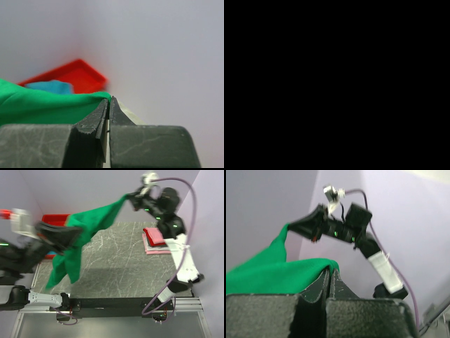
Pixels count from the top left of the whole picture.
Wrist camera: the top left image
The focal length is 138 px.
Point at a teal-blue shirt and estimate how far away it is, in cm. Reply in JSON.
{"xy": [49, 86], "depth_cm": 79.6}
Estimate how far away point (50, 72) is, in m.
0.859
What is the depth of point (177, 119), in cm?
60.6
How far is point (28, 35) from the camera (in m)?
0.658
